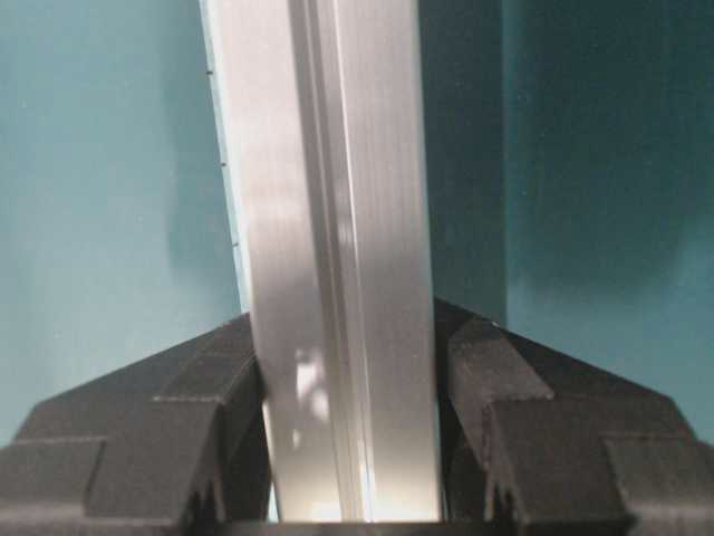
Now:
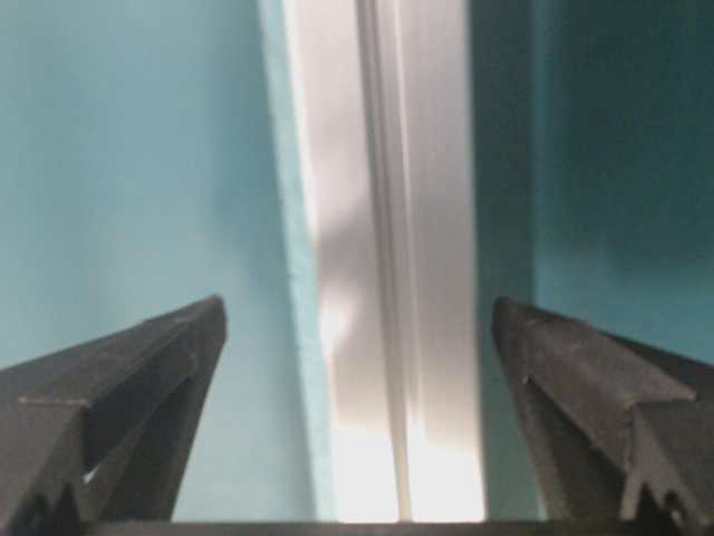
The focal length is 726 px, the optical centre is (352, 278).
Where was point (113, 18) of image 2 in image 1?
out of view
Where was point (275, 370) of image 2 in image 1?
hidden
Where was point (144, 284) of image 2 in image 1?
[49, 259]
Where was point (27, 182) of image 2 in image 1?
out of view
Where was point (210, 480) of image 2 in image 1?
hidden
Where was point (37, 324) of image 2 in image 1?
out of view
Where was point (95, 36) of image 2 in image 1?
out of view
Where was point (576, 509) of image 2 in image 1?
on the gripper
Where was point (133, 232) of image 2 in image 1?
[30, 197]
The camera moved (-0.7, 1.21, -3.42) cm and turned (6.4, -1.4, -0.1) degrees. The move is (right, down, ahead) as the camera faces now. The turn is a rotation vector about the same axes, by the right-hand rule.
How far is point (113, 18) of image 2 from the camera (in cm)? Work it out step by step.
Match in image 1: out of view, so can't triangulate
Depth by eye ≈ 17.7 cm
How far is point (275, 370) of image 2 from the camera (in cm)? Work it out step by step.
Match in image 1: hidden, so can't triangulate
Depth by eye ≈ 20.3 cm
